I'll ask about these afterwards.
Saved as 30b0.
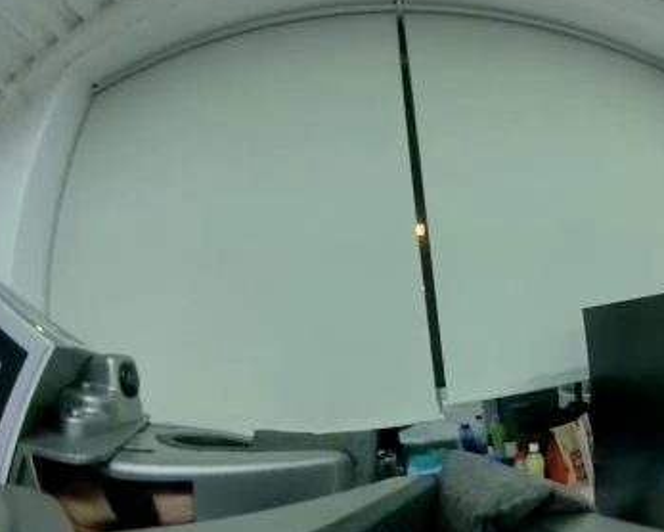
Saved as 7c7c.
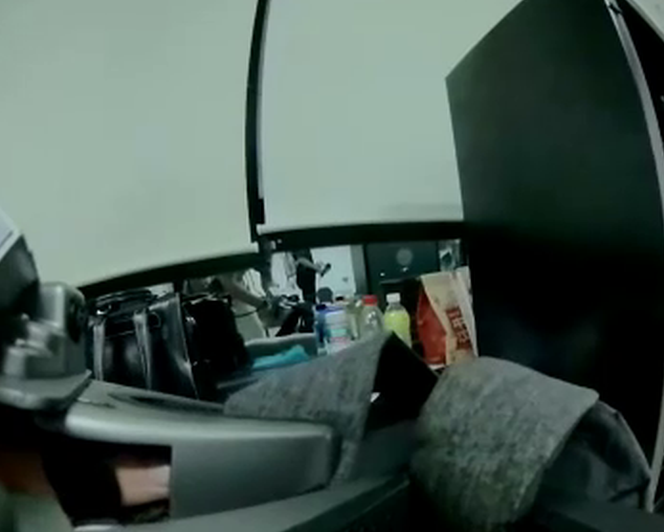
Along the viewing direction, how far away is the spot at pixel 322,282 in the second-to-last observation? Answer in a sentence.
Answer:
The depth is 93.8 centimetres.
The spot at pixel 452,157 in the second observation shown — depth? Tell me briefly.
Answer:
Estimated at 78.2 centimetres.
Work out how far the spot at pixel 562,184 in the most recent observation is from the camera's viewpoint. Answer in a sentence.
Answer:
It's about 28.4 centimetres away.
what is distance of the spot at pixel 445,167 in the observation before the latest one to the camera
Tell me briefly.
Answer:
Roughly 95.4 centimetres from the viewpoint.
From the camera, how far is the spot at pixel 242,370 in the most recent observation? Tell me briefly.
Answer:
94.4 centimetres, roughly.
